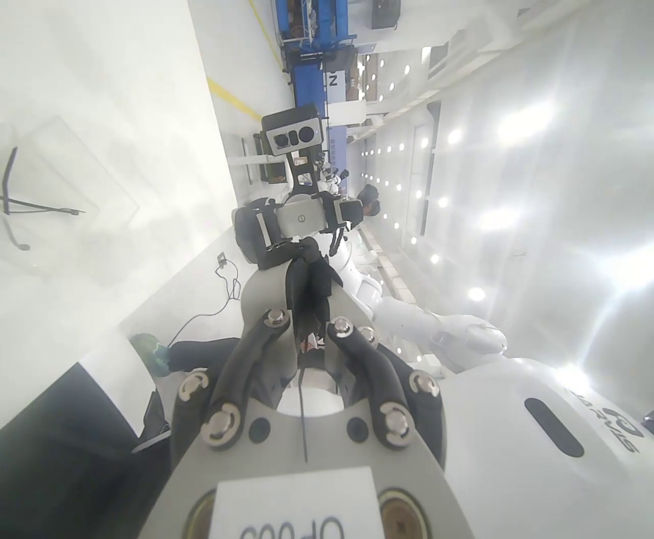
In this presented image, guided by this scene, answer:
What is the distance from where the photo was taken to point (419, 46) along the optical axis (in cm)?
443.2

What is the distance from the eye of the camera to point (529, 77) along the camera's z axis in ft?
12.49

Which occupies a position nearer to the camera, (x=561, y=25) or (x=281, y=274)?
(x=281, y=274)

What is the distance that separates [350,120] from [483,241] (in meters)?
4.16

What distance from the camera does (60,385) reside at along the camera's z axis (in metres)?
0.48

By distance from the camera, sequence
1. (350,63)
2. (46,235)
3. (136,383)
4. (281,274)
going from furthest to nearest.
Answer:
(350,63), (136,383), (46,235), (281,274)

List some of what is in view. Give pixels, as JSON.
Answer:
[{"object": "clear sheet", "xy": [76, 168]}, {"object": "zip tie", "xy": [304, 438]}]

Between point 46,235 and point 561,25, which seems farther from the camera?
point 561,25

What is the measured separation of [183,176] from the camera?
403 millimetres

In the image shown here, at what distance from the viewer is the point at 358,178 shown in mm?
6680

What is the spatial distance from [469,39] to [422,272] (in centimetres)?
474.1

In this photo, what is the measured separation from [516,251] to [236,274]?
491.5 centimetres

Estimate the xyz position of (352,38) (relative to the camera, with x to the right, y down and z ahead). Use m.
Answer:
(0.706, -4.248, 4.210)

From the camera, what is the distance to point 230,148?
2112mm

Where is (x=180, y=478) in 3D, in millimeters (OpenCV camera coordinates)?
(-30, 47, 51)

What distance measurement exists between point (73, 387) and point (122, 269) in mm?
443

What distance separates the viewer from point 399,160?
635.9 cm

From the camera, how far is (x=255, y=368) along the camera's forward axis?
7.7 centimetres
